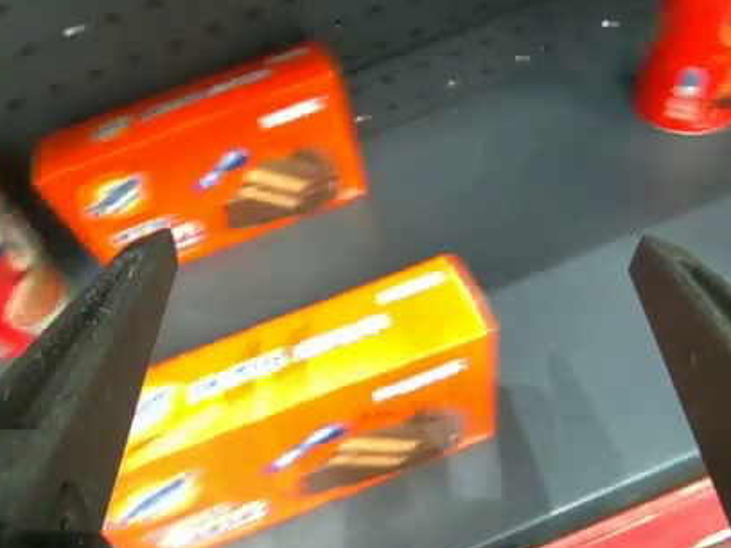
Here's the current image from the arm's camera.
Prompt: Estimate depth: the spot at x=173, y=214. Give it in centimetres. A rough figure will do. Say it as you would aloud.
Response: thirty-seven centimetres

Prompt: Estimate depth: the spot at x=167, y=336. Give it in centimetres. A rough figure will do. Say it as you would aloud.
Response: thirty-seven centimetres

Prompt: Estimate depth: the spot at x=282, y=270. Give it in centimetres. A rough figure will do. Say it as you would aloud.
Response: thirty-nine centimetres

